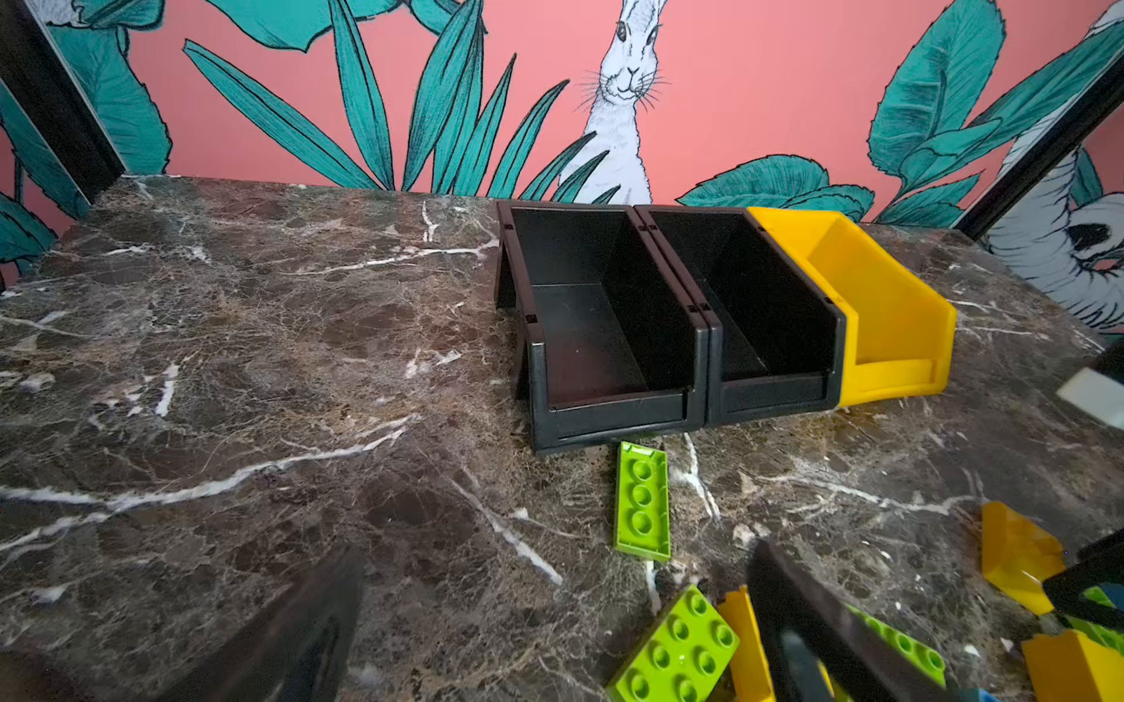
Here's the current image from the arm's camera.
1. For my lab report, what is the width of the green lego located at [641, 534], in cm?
about 3.3 centimetres
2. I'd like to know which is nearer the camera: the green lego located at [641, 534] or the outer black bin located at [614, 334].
the green lego
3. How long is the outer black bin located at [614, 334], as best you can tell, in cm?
about 17.9 centimetres
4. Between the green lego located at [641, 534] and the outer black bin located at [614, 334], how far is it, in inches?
about 6.3 inches
